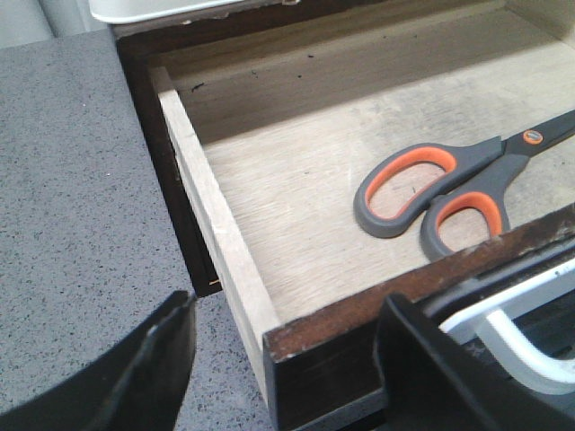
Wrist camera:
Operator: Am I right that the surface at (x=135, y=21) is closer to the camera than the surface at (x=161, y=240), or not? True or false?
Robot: true
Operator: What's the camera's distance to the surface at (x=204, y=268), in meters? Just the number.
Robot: 0.314
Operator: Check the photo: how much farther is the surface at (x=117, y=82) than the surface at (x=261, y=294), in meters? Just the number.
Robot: 0.407
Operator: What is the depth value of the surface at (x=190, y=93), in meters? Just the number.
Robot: 0.308
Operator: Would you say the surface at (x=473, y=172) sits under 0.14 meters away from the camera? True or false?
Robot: false
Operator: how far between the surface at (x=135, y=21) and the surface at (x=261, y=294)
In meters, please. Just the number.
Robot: 0.132
